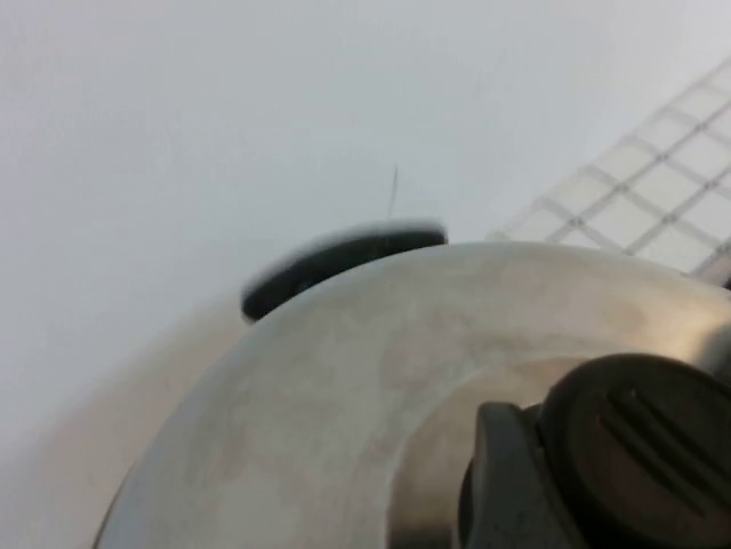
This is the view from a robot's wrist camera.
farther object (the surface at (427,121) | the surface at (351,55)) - the surface at (427,121)
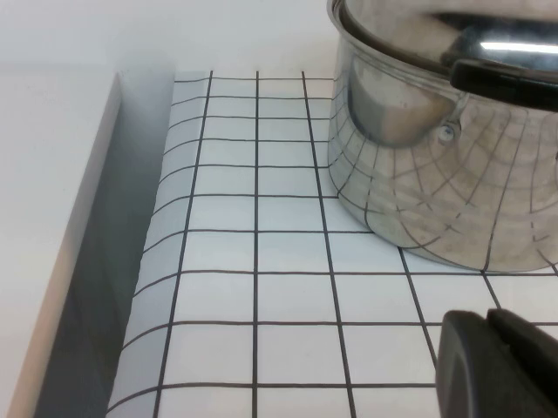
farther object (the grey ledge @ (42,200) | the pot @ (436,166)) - the grey ledge
